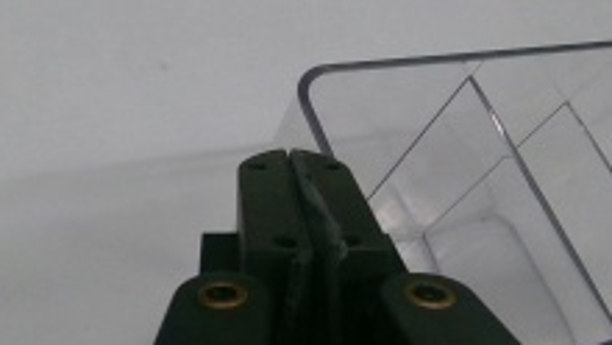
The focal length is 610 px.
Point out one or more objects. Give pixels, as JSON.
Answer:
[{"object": "clear box", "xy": [560, 185]}]

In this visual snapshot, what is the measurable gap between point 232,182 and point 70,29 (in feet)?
0.28

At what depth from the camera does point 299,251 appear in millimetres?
85

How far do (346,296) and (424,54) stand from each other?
0.21m

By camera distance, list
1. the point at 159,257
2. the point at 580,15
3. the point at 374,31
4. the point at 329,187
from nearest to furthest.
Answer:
the point at 329,187, the point at 159,257, the point at 374,31, the point at 580,15

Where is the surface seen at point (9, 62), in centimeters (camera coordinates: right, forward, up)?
(-10.6, 20.8, 3.9)

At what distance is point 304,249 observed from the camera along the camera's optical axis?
0.282 ft

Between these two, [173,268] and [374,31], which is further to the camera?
[374,31]

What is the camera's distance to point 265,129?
228mm

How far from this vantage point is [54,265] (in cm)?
17.6

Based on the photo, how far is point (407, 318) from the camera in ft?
0.23

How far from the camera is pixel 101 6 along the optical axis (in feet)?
0.77

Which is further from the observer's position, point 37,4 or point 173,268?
point 37,4

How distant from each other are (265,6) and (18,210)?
0.449ft

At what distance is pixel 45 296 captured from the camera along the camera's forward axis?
0.559ft

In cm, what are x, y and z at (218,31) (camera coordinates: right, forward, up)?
(-3.6, 24.7, 5.7)

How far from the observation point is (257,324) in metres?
0.07

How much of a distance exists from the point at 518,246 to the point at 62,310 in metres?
0.17
